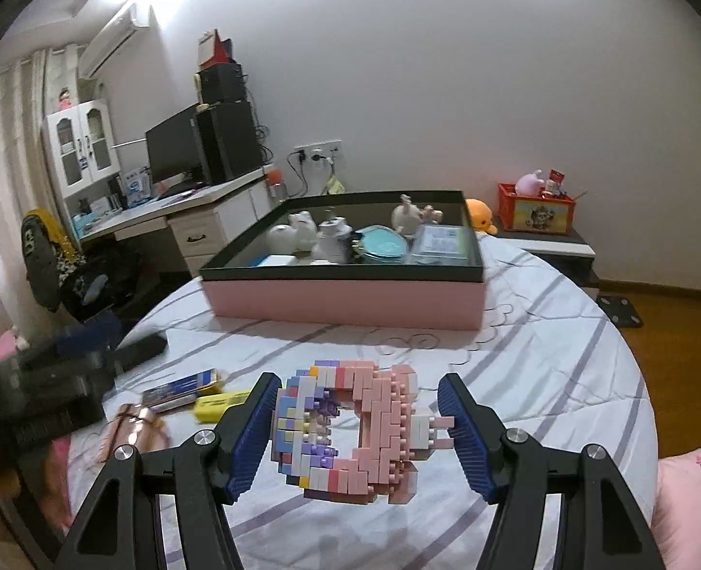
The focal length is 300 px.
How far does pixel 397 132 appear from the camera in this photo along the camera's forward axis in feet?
3.935

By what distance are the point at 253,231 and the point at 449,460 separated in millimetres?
347

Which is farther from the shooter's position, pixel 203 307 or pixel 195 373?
pixel 203 307

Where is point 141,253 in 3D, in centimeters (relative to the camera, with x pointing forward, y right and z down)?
(209.5, -179.1, -29.8)

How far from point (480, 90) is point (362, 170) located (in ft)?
2.220

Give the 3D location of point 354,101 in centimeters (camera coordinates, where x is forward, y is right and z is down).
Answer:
(116.7, 1.2, -83.3)

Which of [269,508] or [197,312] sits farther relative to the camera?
[197,312]

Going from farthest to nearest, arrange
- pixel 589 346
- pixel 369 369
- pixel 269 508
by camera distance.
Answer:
pixel 589 346
pixel 269 508
pixel 369 369

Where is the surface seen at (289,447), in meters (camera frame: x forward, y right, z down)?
(0.082, -0.020, 0.051)

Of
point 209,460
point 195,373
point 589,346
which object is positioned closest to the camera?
point 209,460

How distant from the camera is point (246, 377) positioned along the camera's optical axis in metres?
0.222

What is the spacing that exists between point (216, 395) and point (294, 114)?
4.637 feet

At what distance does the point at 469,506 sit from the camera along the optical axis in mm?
112

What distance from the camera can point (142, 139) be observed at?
151.1cm

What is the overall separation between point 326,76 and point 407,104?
39.4 centimetres

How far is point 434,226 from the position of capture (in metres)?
0.339

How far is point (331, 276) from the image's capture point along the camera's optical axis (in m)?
0.242

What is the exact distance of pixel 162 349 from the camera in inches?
5.54

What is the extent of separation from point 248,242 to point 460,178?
1.157 m

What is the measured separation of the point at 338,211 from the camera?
445 millimetres

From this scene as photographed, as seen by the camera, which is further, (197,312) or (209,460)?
(197,312)

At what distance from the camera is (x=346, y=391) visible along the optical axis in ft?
0.304

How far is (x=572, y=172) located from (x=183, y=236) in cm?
178.7
